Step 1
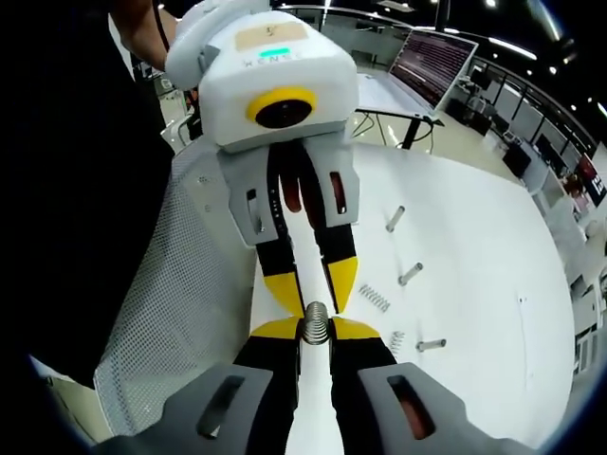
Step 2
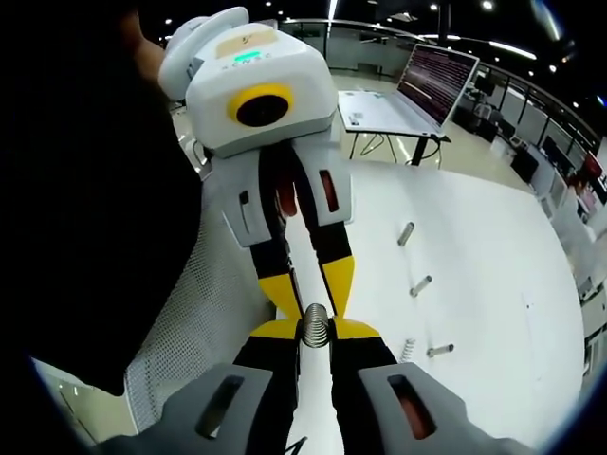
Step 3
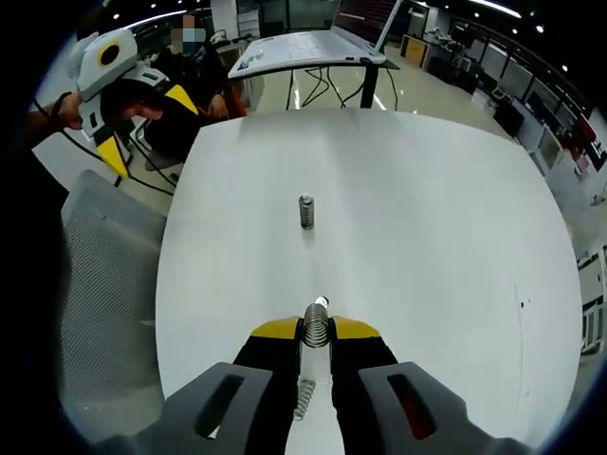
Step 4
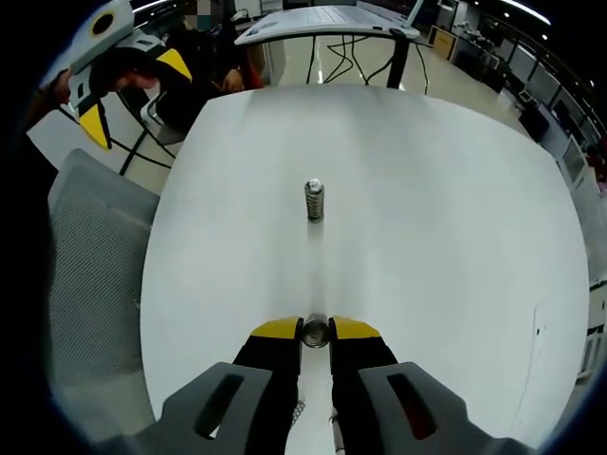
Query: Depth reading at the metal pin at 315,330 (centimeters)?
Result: 10.9 cm.
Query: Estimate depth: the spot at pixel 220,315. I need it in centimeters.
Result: 17.2 cm.
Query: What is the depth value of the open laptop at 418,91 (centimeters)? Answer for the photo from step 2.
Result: 43.3 cm.
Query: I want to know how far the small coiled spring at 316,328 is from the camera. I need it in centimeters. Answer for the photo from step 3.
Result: 10.8 cm.
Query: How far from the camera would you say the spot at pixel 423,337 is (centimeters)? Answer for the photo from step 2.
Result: 25.1 cm.
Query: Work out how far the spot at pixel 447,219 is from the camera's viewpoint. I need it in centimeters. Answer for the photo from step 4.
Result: 20.1 cm.
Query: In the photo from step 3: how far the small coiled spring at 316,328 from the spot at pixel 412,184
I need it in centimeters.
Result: 27.5 cm.
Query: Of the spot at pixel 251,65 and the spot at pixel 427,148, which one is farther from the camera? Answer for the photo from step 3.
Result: The spot at pixel 427,148.
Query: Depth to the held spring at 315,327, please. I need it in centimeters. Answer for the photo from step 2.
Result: 11.0 cm.
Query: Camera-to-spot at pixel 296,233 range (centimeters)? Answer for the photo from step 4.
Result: 20.1 cm.
